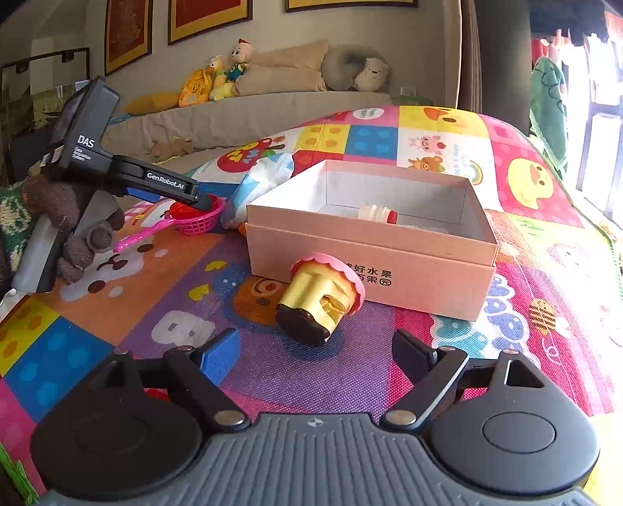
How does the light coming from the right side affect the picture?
The bright light there washes out that edge of the photo, while the rest is reasonably clear.
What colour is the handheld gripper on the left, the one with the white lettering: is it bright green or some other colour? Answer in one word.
Black
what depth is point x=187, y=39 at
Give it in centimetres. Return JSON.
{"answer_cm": 134.0}
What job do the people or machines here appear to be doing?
Sorting small items into a box
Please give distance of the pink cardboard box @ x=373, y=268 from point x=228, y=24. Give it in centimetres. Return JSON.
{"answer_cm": 184.3}
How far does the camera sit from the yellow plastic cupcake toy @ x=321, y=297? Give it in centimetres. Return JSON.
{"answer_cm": 17.4}
